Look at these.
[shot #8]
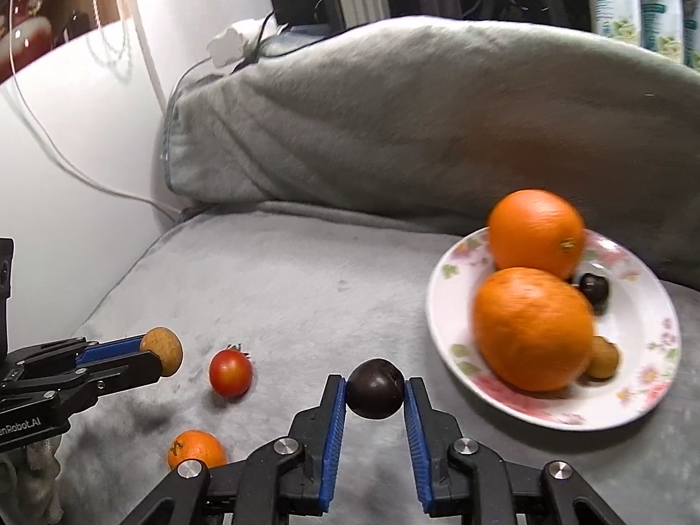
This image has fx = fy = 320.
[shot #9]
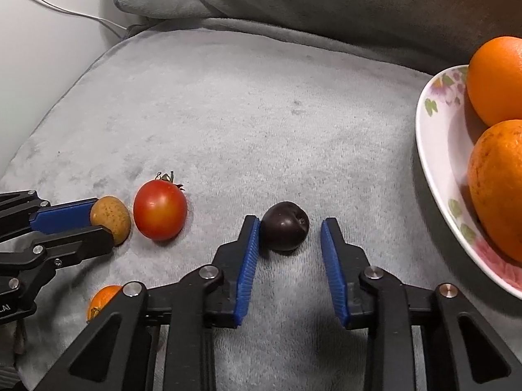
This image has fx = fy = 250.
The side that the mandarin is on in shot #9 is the right.
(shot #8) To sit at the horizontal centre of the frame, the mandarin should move right.
